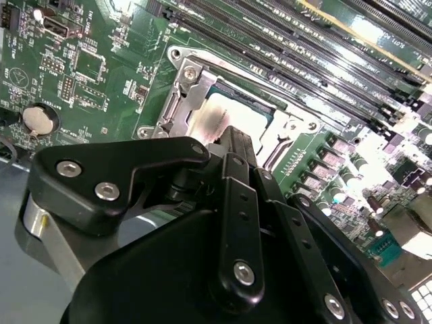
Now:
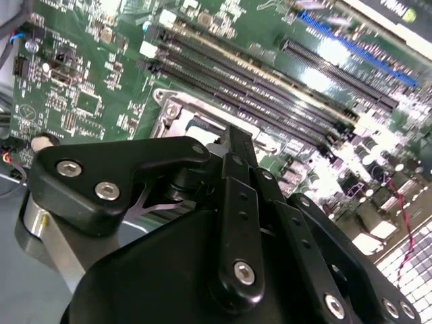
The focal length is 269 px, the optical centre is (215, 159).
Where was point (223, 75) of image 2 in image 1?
[255, 27]
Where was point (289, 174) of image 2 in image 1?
[331, 157]
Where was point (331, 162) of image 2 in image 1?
[388, 140]
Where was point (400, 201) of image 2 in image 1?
out of view
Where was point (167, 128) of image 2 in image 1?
[183, 96]
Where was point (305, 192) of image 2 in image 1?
[346, 181]
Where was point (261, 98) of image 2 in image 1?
[301, 57]
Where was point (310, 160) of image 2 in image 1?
[357, 140]
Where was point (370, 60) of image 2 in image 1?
out of view
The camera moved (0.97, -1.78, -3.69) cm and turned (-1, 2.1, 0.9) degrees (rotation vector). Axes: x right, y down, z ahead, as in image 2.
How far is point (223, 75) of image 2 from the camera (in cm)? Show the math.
In image 1: (255, 27)
Lens distortion: small
With the camera's turn undone = (255, 27) rotated by (1, -2.1, -0.9) degrees = (243, 21)
Shift in y = 21 - 75 = -54 px
Pixels from centre = 21 - 159 = -138 px
Depth = (focal length × move down - pixels from centre × move ahead) / shift = (269 × (-1.78) - (-138) × (-3.69)) / (-54) = (-478.82 - 509.22) / (-54) = -988.04 / (-54) = 18.3 cm
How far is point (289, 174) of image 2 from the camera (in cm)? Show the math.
In image 1: (331, 157)
Lens distortion: small
With the camera's turn undone = (331, 157) rotated by (1, -2.1, -0.9) degrees = (319, 151)
Shift in x = 319 - 289 = 30 px
Pixels from centre = 319 - 215 = 104 px
Depth = (focal length × move right - pixels from centre × move ahead) / shift = (269 × 0.97 - 104 × (-3.69)) / 30 = (260.93 - (-383.76)) / 30 = 644.69 / 30 = 21.5 cm
